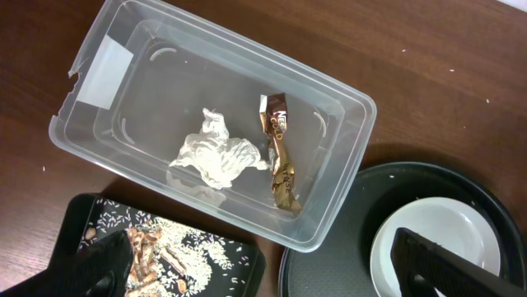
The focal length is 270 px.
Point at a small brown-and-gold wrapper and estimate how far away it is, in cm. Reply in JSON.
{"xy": [273, 106], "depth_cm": 34.6}
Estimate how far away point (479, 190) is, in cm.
38.1
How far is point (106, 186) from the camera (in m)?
0.384
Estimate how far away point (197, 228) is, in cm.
38.8
